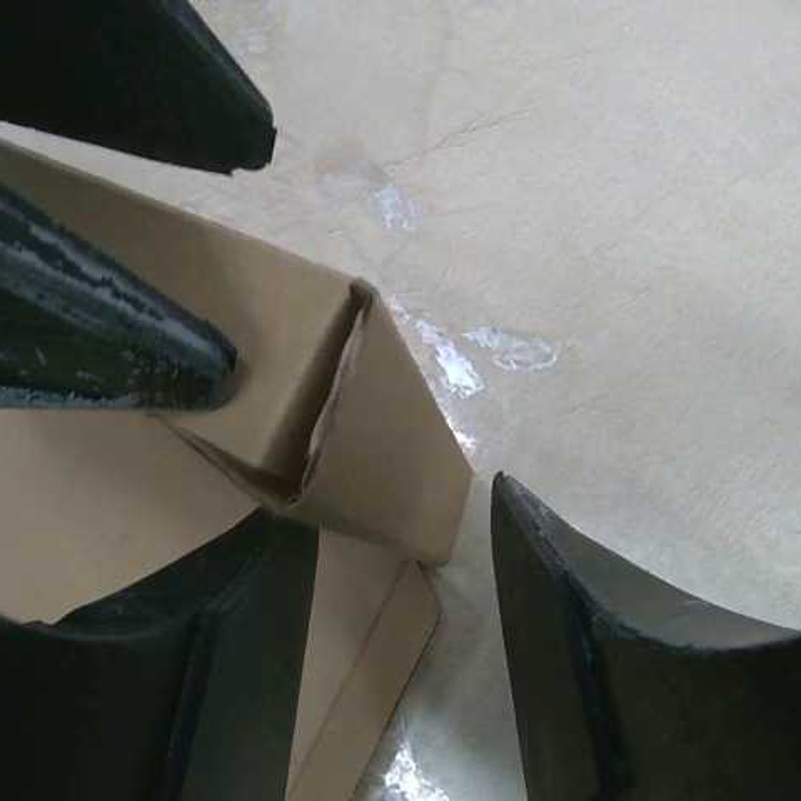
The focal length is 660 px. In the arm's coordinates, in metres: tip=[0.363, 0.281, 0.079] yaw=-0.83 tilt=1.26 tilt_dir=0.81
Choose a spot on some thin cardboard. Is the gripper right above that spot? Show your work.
Thin cardboard: at (25, 513)
Going straight down, the gripper lands at: (402, 489)
Gap right in the image ≈ -0.159 m
Gap up in the image ≈ 0.015 m (measured in the arm's xy plane; from this camera angle, the point appears below the landing spot)
Image right, in the arm's axes = (cos(yaw), sin(yaw)) = (cos(-0.83), sin(-0.83)) = (0.675, -0.738)
Image up, in the arm's axes = (-sin(yaw), cos(yaw)) = (0.738, 0.675)
Move = gap right · image right + gap up · image up = -0.159 · (0.675, -0.738) + 0.015 · (0.738, 0.675) = (-0.096, 0.127) m
New position = tip + move = (0.363, 0.281) + (-0.096, 0.127) = (0.267, 0.408) m
Length of the move = √((-0.096)² + 0.127²) = 0.159 m
Lined up (within 0.02 m)? 0.159 ≥ 0.02, so no
